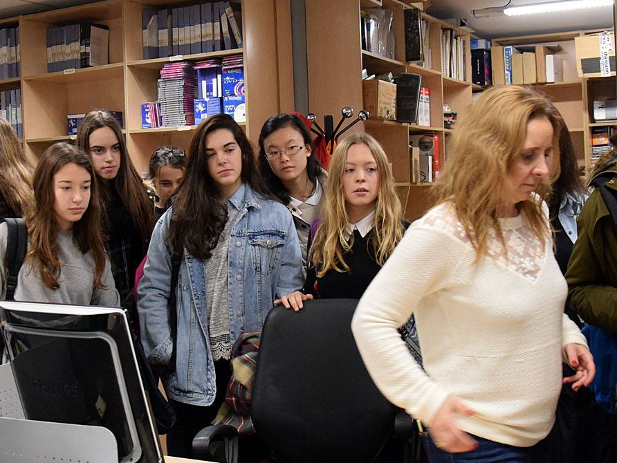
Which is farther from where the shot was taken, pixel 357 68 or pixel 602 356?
pixel 357 68

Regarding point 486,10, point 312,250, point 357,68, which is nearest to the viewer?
point 312,250

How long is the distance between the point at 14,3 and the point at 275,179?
341 centimetres

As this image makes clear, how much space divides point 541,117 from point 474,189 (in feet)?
0.62

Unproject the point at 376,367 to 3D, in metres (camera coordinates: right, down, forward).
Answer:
(0.12, 0.25, 1.60)

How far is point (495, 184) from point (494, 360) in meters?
0.33

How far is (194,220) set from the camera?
2.77 metres

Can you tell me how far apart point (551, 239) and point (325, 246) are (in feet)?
3.31

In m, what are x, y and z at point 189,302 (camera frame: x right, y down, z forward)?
(-0.39, 0.23, 2.79)

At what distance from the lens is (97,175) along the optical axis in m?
3.05

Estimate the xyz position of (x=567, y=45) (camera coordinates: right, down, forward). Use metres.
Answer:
(2.63, -1.91, 9.08)

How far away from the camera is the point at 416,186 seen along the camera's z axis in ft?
21.7

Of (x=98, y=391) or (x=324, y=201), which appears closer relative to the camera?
(x=98, y=391)

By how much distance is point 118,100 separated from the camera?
6.11 meters

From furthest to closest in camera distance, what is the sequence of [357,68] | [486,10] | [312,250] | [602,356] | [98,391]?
1. [486,10]
2. [357,68]
3. [312,250]
4. [602,356]
5. [98,391]

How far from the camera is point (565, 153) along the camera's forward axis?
2.93 m

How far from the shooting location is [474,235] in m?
1.66

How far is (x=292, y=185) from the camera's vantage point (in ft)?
10.5

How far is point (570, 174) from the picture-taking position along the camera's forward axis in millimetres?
2975

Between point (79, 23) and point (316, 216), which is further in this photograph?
point (79, 23)

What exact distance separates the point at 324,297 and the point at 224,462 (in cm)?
62

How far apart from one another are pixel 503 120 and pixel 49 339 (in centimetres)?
100

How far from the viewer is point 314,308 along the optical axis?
8.06ft
